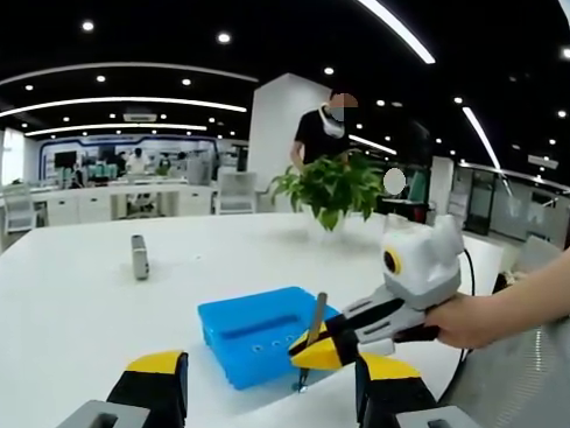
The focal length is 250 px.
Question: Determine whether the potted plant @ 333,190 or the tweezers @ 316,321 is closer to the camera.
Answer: the tweezers

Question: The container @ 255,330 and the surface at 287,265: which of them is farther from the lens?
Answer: the surface at 287,265

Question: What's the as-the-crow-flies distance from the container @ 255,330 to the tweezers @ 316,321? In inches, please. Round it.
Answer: about 6 inches

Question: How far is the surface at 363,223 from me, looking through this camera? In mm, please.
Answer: about 1361 millimeters

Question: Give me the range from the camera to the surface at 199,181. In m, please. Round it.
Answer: about 3.33 meters

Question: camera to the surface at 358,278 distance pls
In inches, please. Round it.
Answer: about 22 inches

